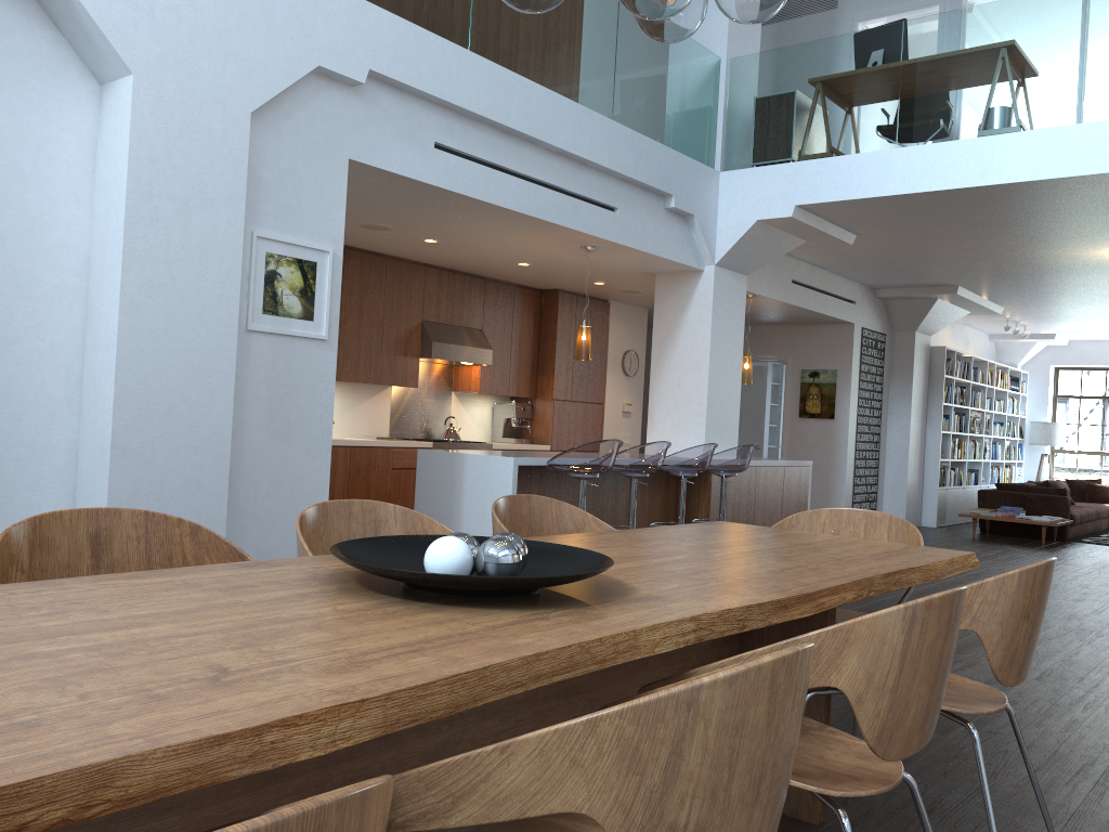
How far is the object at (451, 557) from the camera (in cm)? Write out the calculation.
Opposite edges: (423, 557), (473, 557)
Physical size ≈ 10.0 cm
Apparent size = 473 − 423 = 50 px
Focal length ≈ 960 px
Distance from the camera = focal length × physical size / apparent size = 960 × 10.0 / 50 = 192.0 cm
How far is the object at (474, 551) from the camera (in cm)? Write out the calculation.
Opposite edges: (454, 531), (479, 572)
Physical size ≈ 10.1 cm
Apparent size = √((479 − 454)² + (572 − 531)²) = 48 px
Distance from the camera = focal length × physical size / apparent size = 960 × 10.1 / 48 = 202.0 cm
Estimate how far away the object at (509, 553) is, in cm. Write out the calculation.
Opposite edges: (506, 531), (506, 575)
Physical size ≈ 9.4 cm
Apparent size = 575 − 531 = 44 px
Distance from the camera = focal length × physical size / apparent size = 960 × 9.4 / 44 = 205.1 cm
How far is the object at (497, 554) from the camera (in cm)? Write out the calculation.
Opposite edges: (475, 554), (527, 553)
Physical size ≈ 10.5 cm
Apparent size = √((527 − 475)² + (554 − 553)²) = 52 px
Distance from the camera = focal length × physical size / apparent size = 960 × 10.5 / 52 = 193.8 cm
